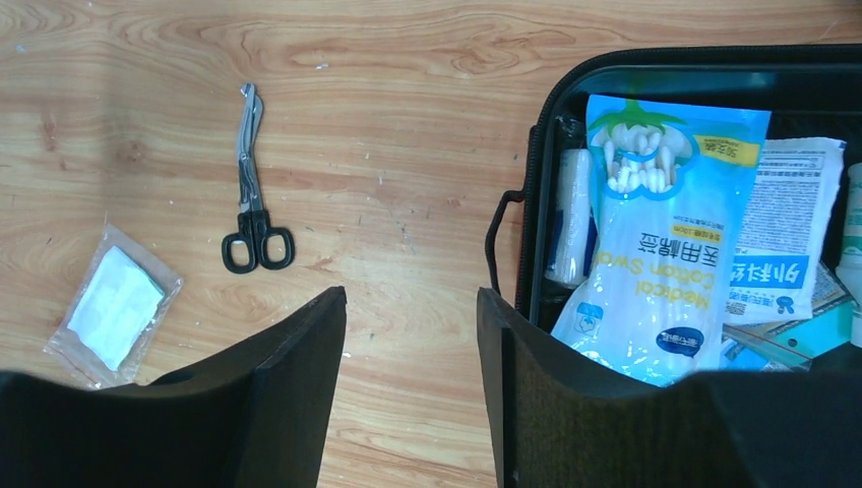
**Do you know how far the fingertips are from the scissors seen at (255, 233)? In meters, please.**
0.233 m

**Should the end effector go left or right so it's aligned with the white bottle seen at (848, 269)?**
right

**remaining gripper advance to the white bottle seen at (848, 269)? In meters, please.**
0.060 m

